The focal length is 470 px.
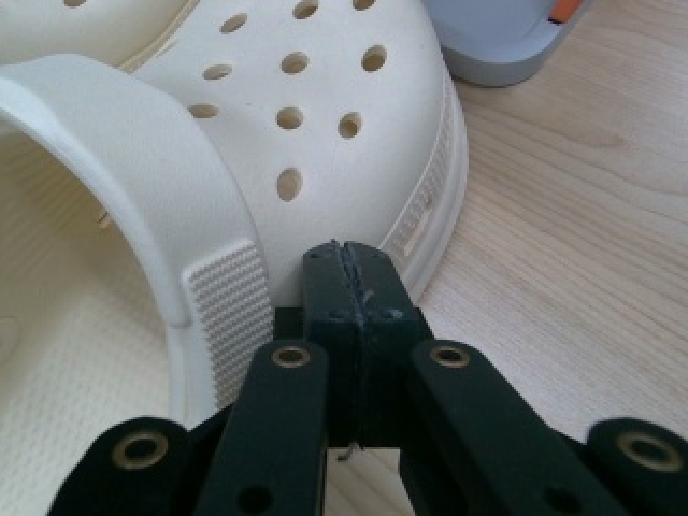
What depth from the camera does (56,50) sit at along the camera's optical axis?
0.480 feet

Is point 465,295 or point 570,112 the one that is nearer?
point 465,295

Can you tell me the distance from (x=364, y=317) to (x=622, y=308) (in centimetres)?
11.7

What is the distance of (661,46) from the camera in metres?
0.20

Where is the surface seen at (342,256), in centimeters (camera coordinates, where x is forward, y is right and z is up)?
(10.3, -0.1, 0.0)

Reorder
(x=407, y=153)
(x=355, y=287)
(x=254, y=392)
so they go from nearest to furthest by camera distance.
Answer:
(x=254, y=392), (x=355, y=287), (x=407, y=153)

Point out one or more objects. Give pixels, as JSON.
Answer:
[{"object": "clog", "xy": [205, 130]}]

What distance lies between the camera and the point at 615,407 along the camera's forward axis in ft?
0.48

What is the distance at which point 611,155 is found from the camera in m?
0.18

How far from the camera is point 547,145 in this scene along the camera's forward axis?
0.604ft

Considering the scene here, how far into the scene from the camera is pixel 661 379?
0.490 feet

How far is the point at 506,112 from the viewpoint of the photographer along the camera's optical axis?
0.19 m

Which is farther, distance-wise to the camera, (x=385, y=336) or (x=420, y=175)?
(x=420, y=175)

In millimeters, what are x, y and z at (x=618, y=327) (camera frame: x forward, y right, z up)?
(156, 87, -22)

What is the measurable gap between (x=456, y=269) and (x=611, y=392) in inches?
2.32

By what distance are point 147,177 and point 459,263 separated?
11.8 centimetres

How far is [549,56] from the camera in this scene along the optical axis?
0.646ft

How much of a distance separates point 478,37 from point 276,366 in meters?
0.17
